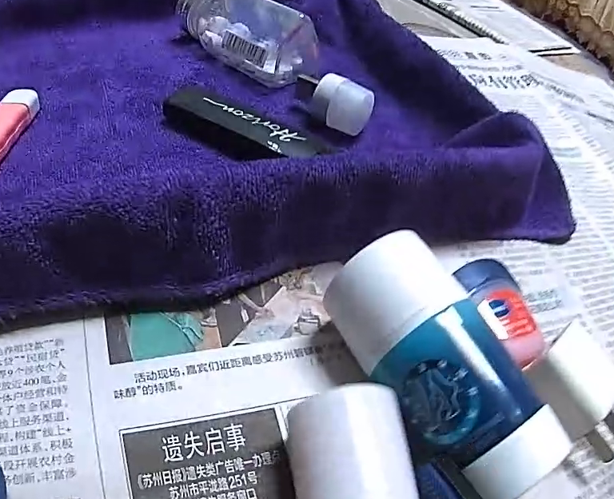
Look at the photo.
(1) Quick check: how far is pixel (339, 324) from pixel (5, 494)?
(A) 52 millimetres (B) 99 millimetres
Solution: B
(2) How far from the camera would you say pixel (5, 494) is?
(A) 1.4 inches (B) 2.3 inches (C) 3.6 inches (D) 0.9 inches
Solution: C
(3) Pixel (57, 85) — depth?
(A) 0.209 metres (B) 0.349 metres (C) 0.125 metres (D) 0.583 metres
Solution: A
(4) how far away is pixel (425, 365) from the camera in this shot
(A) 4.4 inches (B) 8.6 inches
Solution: A
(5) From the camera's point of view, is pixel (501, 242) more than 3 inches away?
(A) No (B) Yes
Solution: B
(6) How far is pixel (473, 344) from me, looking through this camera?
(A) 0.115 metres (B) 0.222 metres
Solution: A
